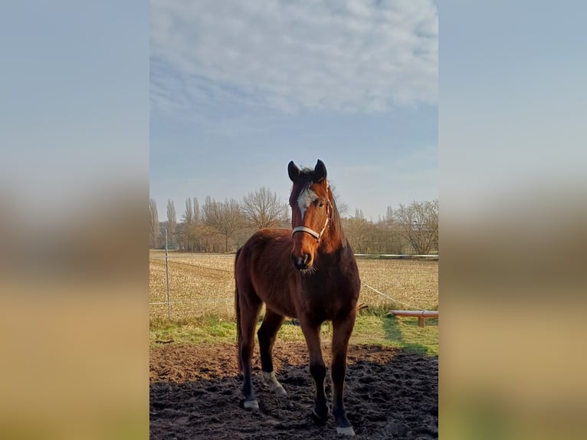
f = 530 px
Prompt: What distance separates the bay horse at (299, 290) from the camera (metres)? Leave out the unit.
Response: 4.23

